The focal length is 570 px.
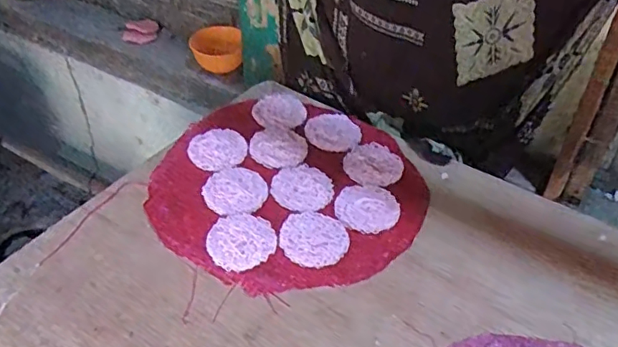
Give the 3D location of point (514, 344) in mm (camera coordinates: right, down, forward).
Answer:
(206, 171, 569)

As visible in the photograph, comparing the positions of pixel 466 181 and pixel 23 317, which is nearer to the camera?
pixel 23 317

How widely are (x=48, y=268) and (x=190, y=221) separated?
0.16 metres

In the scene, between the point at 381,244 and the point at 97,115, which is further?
the point at 97,115

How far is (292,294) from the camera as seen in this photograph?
1.991 ft

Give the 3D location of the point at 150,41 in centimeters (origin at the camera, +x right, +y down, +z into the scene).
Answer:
(-33.4, -28.0, 120.1)

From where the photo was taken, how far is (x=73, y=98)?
1380mm

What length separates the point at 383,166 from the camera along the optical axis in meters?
0.76

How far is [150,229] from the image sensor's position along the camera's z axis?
653 mm

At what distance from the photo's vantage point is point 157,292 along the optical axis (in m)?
0.59

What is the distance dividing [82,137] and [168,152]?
0.79 m

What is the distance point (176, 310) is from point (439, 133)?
0.46 meters

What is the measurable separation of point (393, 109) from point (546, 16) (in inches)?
11.19

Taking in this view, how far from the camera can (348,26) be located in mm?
817

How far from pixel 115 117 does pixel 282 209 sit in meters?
0.77

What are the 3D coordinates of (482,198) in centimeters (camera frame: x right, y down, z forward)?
(22.2, 3.3, 72.5)

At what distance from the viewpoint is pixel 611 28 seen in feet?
2.12

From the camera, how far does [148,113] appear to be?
123.0cm

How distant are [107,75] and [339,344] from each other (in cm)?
89.4

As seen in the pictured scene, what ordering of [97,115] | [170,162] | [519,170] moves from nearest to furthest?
[170,162]
[519,170]
[97,115]

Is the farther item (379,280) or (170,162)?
(170,162)

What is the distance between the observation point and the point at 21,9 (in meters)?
1.36

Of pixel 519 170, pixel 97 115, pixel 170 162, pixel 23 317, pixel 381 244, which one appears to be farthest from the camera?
pixel 97 115
